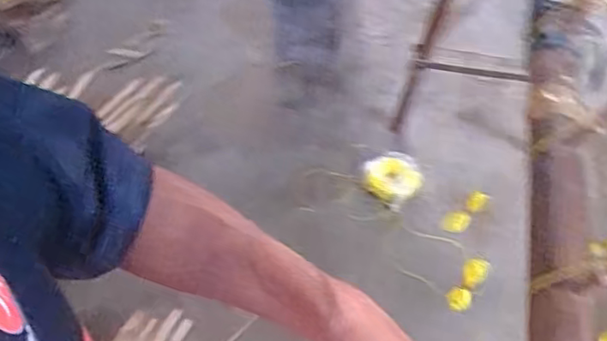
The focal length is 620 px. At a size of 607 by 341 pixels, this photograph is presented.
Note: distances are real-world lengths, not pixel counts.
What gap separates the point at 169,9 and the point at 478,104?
3.349ft

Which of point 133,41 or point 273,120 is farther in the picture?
point 133,41

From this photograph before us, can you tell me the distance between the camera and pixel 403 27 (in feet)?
6.436

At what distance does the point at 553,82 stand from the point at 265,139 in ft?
3.695

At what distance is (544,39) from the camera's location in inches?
24.95

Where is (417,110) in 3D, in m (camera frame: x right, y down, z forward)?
(0.324, -0.170, 1.757)

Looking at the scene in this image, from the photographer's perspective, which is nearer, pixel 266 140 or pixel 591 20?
pixel 591 20

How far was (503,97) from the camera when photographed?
1651mm

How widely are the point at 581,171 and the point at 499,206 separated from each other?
896 mm

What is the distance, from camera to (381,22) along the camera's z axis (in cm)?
194.9

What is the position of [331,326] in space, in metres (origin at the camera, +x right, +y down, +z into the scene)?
(0.015, 0.085, 0.334)

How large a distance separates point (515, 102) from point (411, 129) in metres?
0.291

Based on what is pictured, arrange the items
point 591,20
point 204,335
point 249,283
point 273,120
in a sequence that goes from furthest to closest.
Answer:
point 273,120
point 204,335
point 591,20
point 249,283

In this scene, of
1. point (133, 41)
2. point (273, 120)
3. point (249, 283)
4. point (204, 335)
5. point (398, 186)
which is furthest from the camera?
point (133, 41)

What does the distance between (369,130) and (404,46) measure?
32.0 centimetres

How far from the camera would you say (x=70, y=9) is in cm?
198.2

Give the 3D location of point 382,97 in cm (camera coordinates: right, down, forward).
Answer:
(22.4, -20.7, 174.0)

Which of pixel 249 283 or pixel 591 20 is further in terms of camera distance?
pixel 591 20

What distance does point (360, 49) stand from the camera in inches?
73.04

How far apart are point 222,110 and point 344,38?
0.397 meters

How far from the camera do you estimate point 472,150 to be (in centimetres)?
166.3

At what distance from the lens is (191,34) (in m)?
1.905

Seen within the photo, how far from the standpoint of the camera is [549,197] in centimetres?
57.4
